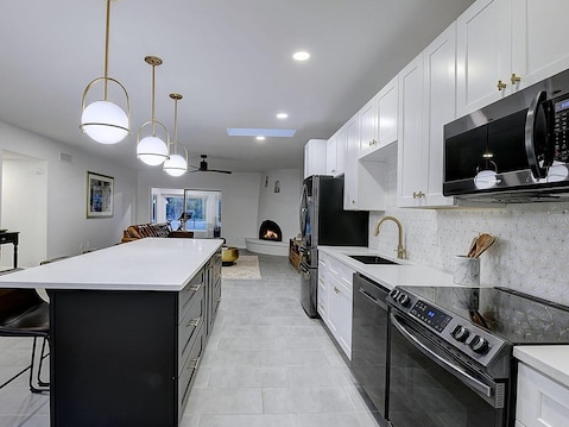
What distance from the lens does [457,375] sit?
3.82 feet

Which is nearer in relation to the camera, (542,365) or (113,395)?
(542,365)

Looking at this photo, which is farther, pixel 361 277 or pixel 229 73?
pixel 229 73

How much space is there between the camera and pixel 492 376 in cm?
103

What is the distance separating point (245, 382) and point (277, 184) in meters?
8.32

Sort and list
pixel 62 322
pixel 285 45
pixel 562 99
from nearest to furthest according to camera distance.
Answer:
pixel 562 99
pixel 62 322
pixel 285 45

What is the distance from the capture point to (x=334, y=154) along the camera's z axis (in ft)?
14.1

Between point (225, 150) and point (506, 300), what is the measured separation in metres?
6.67

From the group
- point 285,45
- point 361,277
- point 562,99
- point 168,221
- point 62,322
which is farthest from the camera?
point 168,221

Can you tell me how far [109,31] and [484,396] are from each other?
10.2 feet

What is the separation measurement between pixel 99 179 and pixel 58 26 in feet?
21.5

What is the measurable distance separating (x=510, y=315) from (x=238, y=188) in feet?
34.1

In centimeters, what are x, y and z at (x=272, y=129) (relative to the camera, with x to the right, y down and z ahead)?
(-21, -139, 567)

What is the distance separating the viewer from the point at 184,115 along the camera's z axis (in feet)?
15.9

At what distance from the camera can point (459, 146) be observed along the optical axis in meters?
1.72

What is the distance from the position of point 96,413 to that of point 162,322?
0.56 m

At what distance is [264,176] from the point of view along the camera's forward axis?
1115 cm

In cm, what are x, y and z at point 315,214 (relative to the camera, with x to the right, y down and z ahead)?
(36, 2, 399)

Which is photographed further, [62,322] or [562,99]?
[62,322]

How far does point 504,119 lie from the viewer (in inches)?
56.4

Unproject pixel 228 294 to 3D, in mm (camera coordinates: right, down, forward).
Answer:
(-852, 1227, 4986)

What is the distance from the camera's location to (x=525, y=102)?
1321 mm

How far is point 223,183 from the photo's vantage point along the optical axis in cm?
1132
